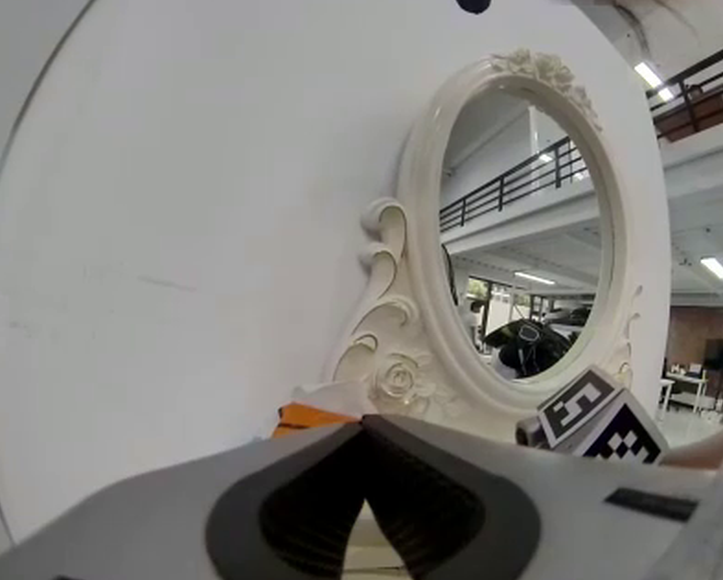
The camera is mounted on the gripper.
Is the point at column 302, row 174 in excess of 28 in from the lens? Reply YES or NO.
NO
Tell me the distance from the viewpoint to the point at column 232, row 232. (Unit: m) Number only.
0.332
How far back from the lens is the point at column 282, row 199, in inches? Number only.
13.6
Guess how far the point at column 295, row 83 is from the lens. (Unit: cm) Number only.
34.6
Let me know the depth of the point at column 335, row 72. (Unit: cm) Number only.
35.9
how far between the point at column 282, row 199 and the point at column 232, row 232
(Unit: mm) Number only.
78
